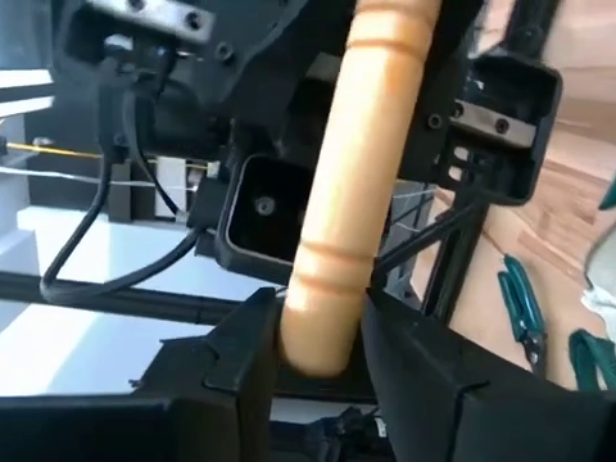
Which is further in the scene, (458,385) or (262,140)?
(262,140)

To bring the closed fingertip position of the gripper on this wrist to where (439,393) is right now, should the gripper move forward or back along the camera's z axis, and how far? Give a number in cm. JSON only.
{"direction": "back", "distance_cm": 4.4}

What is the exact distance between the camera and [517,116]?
17.0 centimetres

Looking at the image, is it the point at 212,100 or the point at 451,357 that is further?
the point at 212,100

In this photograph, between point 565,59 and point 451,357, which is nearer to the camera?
point 451,357

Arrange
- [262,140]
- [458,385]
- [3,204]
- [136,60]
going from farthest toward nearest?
[3,204]
[262,140]
[136,60]
[458,385]

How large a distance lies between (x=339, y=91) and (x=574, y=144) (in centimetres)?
45.9

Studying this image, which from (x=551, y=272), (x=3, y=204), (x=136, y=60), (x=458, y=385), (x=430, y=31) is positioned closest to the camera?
(x=458, y=385)

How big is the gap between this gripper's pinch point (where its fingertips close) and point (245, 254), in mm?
59

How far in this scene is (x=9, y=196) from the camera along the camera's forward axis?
293.0 cm

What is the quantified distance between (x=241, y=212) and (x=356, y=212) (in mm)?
80

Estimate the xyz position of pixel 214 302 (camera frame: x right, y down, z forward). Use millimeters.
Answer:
(-140, 107, 619)

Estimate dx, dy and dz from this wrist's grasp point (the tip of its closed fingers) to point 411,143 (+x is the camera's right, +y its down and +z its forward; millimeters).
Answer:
(30, -49, 35)

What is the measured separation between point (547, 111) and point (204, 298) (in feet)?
1.753

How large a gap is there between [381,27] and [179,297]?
0.575m

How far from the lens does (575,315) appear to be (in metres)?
0.422

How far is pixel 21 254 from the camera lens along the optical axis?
293.4 centimetres

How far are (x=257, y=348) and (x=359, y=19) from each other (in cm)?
7.4

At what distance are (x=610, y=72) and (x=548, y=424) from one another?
498mm

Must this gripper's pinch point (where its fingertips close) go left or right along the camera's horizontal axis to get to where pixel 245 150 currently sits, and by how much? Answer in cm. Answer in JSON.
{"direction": "left", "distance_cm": 3.0}

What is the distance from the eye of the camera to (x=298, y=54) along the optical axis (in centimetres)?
12.2

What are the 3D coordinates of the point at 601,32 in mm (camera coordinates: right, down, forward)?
(301, -204, 441)

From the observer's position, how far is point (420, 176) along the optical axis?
6.07 inches

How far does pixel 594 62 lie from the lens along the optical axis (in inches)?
17.52

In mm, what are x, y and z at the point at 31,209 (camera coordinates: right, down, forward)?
(-2200, -168, 3177)

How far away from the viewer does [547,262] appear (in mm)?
471

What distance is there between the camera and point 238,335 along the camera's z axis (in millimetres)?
75
